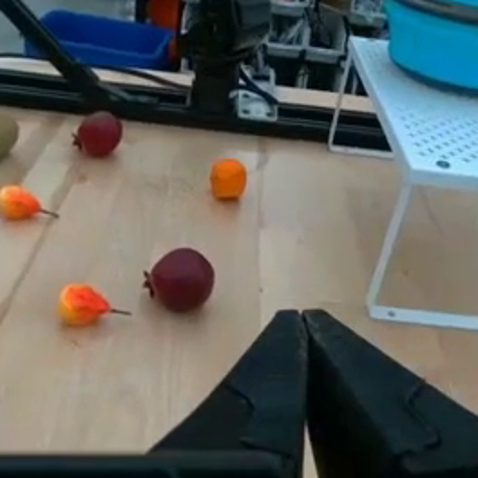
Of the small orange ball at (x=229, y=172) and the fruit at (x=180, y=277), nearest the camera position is the fruit.
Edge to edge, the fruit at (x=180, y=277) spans two inches.
